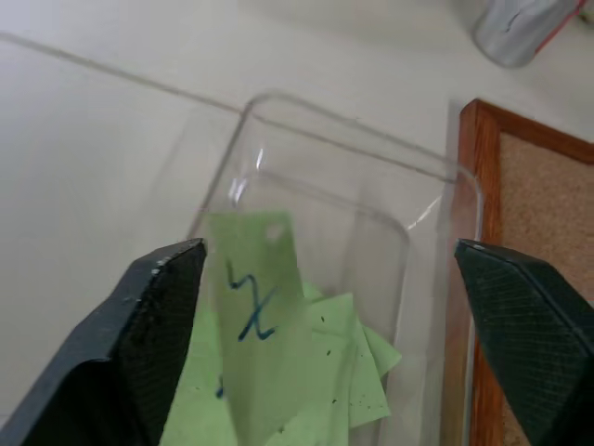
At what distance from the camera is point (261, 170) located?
19.2 cm

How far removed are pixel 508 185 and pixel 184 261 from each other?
0.212m

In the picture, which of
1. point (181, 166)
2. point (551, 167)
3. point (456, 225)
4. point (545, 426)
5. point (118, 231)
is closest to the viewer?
point (545, 426)

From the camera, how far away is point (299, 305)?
0.480ft

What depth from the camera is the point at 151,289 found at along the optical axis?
0.066m

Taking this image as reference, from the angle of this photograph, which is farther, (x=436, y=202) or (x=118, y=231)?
(x=436, y=202)

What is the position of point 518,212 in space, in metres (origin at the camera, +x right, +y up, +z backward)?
(0.132, 0.008, -0.217)

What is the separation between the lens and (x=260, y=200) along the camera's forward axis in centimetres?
18.5

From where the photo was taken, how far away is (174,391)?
0.074 metres

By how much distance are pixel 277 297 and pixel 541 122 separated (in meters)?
0.239

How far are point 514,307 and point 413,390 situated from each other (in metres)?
0.108

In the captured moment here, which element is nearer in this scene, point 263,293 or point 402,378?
point 263,293

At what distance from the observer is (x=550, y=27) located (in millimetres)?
242

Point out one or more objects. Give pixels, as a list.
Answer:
- green note (252, 311)
- clear box (354, 149)

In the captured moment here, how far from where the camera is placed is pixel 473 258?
0.092 meters

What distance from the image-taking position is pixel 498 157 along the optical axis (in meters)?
0.225

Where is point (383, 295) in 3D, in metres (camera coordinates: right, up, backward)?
(0.043, -0.035, -0.181)

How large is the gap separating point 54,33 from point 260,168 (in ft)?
0.450
